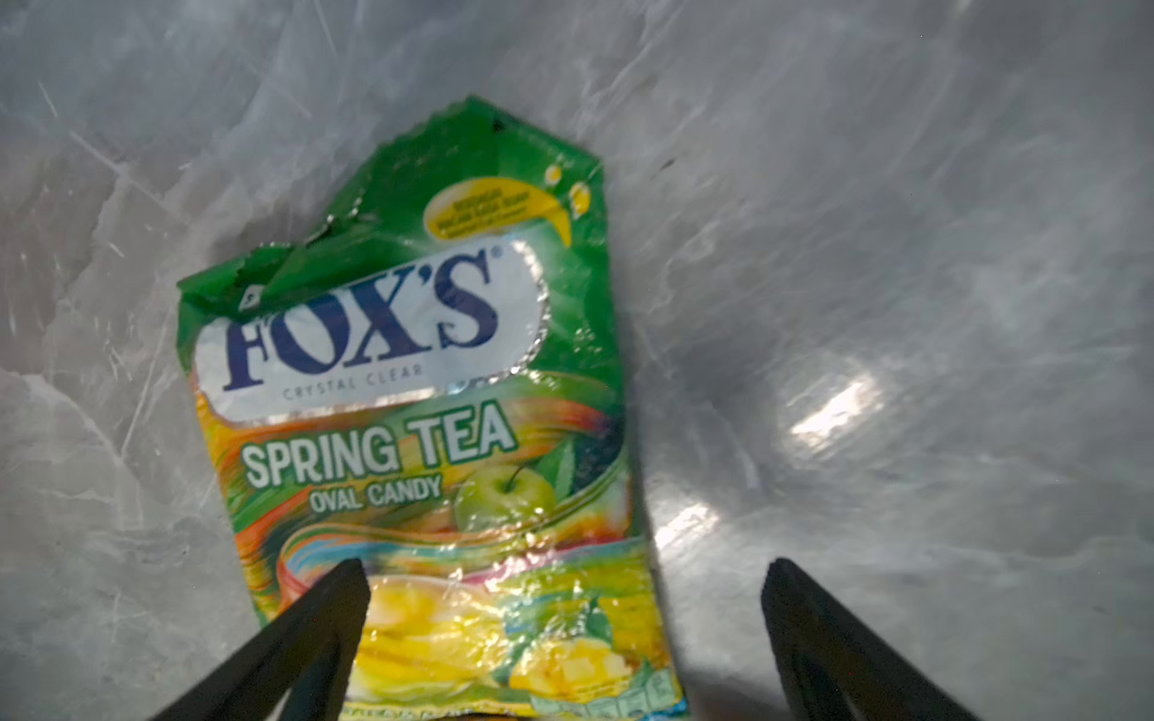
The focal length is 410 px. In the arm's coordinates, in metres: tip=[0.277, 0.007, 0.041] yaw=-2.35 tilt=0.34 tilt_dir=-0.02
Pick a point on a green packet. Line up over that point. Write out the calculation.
Green packet: pixel (402, 364)
Spot straight below the gripper: (563, 563)
Offset right in the picture ~ -0.037 m
Offset up in the picture ~ 0.046 m
Picture right, in the arm's axes = (cos(yaw), sin(yaw)) = (cos(-2.35), sin(-2.35)) = (-0.703, -0.711)
Picture up, in the arm's axes = (-sin(yaw), cos(yaw)) = (0.711, -0.703)
Move = offset right * picture right + offset up * picture up = -0.037 * (-0.703, -0.711) + 0.046 * (0.711, -0.703) = (0.059, -0.006) m
Target = tip + move = (0.277, 0.007) + (0.059, -0.006) = (0.336, 0.001) m
Distance to move = sqrt(0.059**2 + (-0.006)**2) = 0.059 m
Lined up before moving (within 0.02 m)? 0.059 >= 0.02, so no
